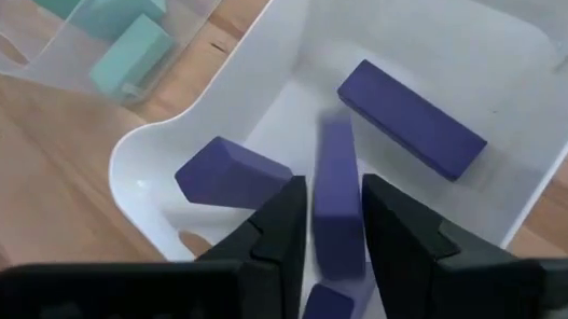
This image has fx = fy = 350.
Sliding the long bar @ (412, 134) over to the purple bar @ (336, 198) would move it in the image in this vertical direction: down.
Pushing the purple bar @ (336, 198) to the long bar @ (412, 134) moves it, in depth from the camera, farther
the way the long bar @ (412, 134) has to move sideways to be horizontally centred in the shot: left.
